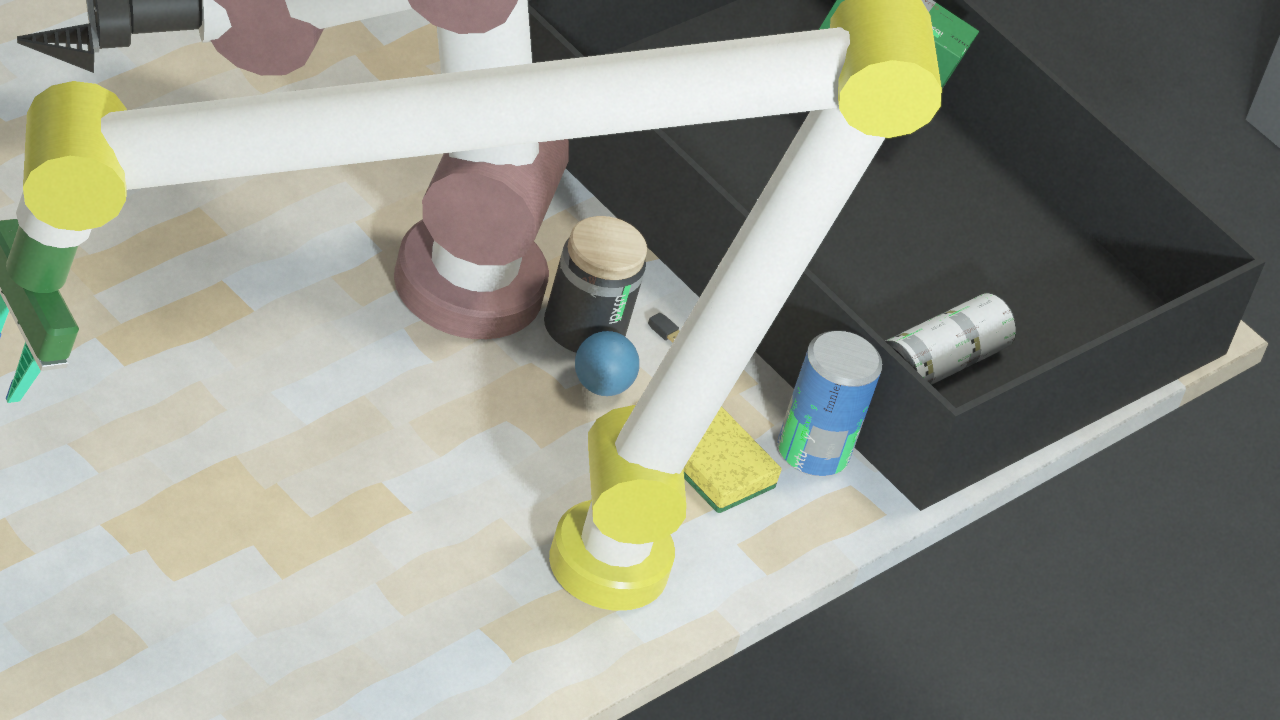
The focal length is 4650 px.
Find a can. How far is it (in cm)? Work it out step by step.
Position in the image: (957, 337)
Endpoints: (942, 313), (967, 366)
Span in the image = √((967 - 942)² + (366 - 313)²) = 59 px
Physical span ≈ 5.3 cm
Depth = focal length × physical span / span in the image = 4650 × 5.3 / 59 = 417.7 cm
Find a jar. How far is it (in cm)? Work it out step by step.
Position in the image: (595, 281)
Endpoints: (578, 348), (615, 218)
Span in the image = √((615 - 578)² + (348 - 218)²) = 135 px
Physical span ≈ 12.0 cm
Depth = focal length × physical span / span in the image = 4650 × 12.0 / 135 = 413.3 cm
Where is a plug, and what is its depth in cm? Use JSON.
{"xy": [664, 327], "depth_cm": 414.0}
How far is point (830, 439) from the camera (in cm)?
402.3
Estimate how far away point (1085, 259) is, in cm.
433.6
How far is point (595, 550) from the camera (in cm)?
388.2
